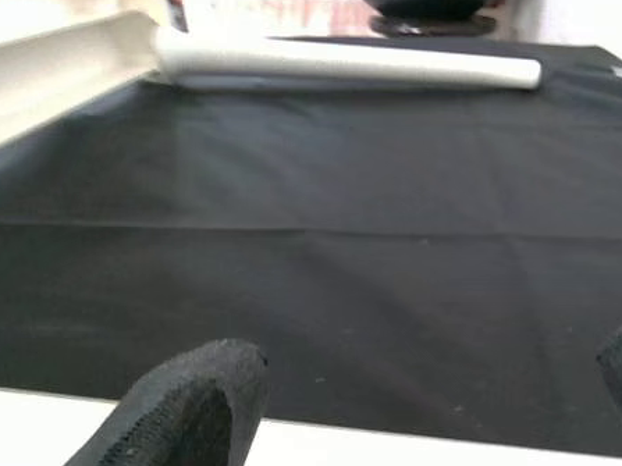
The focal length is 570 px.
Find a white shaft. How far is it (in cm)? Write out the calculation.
Position in the image: (185, 53)
Endpoints: (156, 52), (537, 84)
Span in pixels = sqrt((537 - 156)^2 + (84 - 52)^2) = 382 px
Actual span ≈ 42.0 cm
Depth = focal length * actual span / span in pixels = 570 * 42.0 / 382 = 62.7 cm
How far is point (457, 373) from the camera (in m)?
0.249
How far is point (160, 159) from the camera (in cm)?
45.6
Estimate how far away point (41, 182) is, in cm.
41.3
